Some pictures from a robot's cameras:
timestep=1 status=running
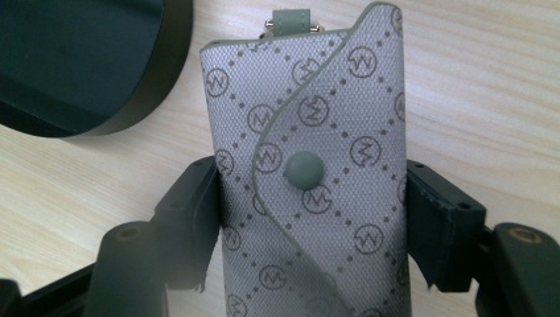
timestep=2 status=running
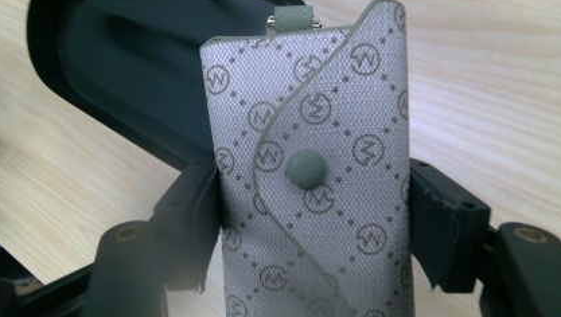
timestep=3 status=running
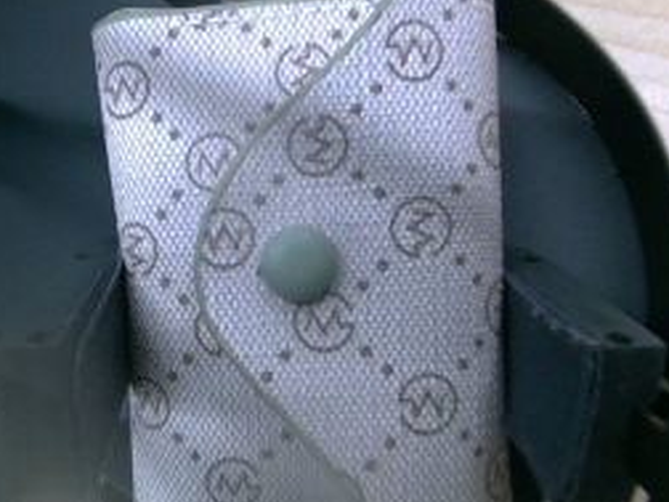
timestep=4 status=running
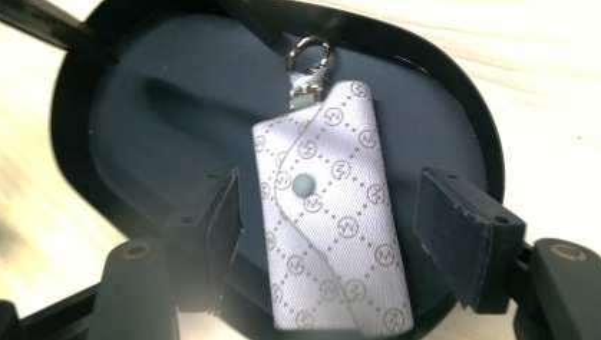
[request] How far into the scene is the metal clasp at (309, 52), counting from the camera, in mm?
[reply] 176
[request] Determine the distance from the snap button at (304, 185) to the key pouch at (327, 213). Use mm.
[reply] 15
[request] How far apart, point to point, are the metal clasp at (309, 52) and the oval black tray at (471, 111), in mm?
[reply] 92
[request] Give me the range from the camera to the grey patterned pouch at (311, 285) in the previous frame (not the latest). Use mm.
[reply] 77
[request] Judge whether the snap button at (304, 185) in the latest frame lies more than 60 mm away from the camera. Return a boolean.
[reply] True
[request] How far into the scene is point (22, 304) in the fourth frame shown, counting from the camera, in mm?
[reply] 252
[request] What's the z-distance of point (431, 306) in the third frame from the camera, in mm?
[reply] 81
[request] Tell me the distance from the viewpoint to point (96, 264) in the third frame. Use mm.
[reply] 82
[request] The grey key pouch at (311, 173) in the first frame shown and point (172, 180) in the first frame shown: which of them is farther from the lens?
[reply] point (172, 180) in the first frame shown
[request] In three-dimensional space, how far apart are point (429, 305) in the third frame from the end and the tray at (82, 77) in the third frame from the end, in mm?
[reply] 355
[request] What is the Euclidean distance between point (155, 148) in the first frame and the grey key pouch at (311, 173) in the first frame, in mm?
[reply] 141
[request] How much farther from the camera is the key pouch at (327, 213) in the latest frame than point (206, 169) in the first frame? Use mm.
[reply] 46
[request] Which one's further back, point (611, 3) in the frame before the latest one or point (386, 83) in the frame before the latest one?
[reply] point (611, 3) in the frame before the latest one
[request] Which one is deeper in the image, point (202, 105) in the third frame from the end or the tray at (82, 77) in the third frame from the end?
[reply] tray at (82, 77) in the third frame from the end
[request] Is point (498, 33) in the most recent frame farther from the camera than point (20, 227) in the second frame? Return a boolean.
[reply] False
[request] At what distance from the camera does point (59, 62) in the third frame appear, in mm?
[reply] 175
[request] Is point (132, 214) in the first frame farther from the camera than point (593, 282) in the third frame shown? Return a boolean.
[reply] True
